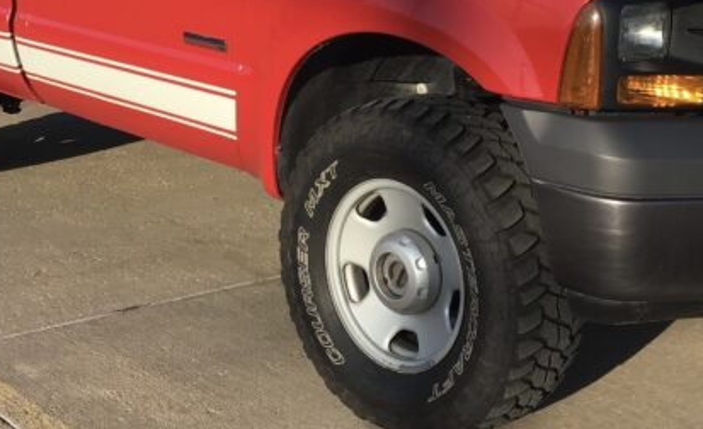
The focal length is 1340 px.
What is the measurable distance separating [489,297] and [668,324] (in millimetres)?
1530

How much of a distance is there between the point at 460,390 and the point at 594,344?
3.52 feet

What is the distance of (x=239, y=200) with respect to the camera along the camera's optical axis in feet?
19.5

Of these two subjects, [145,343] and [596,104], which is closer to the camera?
[596,104]

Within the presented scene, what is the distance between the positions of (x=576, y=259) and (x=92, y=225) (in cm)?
288

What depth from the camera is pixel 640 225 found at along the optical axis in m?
3.01

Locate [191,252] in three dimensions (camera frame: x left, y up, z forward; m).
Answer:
(0.61, -0.15, 5.20)

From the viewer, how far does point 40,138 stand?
7041 mm

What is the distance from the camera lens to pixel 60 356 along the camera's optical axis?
13.6ft

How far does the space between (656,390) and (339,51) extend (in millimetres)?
1383

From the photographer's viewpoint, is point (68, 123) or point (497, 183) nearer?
point (497, 183)

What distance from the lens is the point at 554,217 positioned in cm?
311

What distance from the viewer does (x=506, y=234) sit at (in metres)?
3.22

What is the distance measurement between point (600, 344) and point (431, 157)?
133 cm

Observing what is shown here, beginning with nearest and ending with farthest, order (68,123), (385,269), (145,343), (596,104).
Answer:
(596,104) → (385,269) → (145,343) → (68,123)

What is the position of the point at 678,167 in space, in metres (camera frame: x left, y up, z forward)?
(-0.74, 0.11, 3.01)

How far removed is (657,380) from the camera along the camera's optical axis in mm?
4096

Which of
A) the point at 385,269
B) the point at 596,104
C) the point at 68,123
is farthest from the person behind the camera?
the point at 68,123

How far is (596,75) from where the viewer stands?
3037 millimetres

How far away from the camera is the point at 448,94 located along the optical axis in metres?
3.65

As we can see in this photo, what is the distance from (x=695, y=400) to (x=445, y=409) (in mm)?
909

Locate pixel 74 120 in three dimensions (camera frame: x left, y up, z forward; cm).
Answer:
(154, 53, 747)
